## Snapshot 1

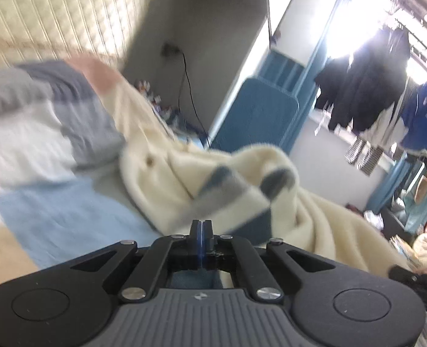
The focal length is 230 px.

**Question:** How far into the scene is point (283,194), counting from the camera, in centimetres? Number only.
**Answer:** 33

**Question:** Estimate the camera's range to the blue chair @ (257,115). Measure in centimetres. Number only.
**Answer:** 129

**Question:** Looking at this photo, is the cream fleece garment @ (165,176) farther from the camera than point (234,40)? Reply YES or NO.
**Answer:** NO

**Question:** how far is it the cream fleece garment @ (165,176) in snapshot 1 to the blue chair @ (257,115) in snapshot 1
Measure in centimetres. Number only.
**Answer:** 101

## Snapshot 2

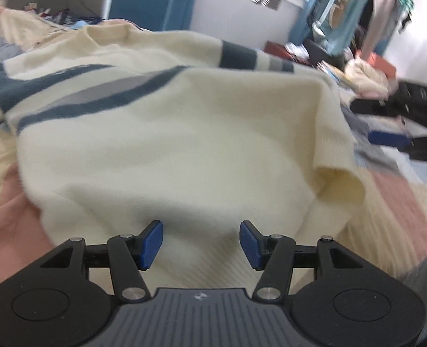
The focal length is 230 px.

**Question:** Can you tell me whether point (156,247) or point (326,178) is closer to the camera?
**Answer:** point (156,247)

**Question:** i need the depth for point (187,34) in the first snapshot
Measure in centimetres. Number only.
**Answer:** 120

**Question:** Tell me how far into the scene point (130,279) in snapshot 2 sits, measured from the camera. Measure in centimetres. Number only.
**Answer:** 7

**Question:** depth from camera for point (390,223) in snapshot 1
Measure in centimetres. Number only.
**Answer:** 158

